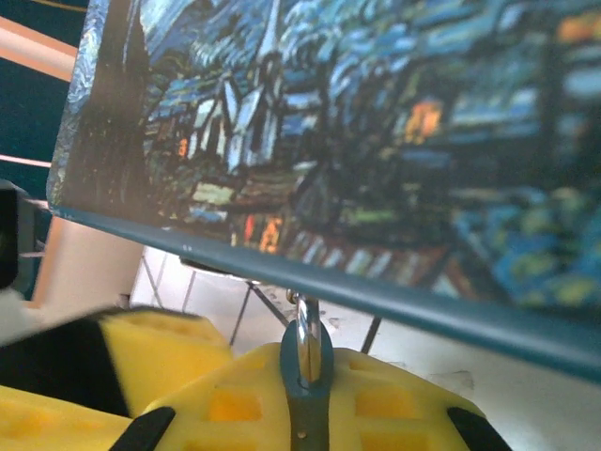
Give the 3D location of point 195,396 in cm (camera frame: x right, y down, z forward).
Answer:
(-1.9, 3.0, 6.7)

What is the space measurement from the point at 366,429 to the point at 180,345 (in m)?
0.098

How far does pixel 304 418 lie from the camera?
61 mm

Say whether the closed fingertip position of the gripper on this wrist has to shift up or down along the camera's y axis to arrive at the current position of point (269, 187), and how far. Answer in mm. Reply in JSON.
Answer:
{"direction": "up", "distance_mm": 41}

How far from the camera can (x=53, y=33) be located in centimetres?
44.2

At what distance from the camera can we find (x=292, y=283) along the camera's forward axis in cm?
5.1

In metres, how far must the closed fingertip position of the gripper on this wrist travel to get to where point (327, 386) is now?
0.024

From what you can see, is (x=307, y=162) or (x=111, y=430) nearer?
(x=307, y=162)

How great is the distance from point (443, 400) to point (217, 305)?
21.2 cm

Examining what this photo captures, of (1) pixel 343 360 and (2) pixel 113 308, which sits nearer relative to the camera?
(1) pixel 343 360

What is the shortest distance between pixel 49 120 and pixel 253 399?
529 millimetres

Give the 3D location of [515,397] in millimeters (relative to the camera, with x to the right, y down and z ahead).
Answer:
(54, 43, 93)

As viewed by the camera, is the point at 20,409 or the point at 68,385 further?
the point at 68,385

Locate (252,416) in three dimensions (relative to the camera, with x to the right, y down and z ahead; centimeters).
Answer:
(-0.9, 3.3, 6.6)

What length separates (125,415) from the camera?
0.150 metres

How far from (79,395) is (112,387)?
0.59 inches

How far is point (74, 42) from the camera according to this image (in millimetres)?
453

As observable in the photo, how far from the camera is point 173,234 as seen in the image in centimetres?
6.8

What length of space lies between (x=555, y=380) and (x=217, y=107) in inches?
3.78

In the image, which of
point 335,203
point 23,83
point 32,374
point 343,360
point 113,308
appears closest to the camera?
point 335,203

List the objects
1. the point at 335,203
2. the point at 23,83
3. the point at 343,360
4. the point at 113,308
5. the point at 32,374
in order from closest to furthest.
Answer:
1. the point at 335,203
2. the point at 343,360
3. the point at 32,374
4. the point at 113,308
5. the point at 23,83

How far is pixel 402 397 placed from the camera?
66 mm

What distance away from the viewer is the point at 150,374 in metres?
0.143

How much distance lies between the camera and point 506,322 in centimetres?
3.5

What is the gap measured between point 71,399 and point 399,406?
0.471ft

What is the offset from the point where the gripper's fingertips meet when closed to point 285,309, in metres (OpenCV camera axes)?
(-0.009, 0.006, 0.093)

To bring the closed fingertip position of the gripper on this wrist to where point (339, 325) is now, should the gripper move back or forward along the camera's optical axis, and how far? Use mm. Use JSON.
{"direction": "forward", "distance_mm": 58}
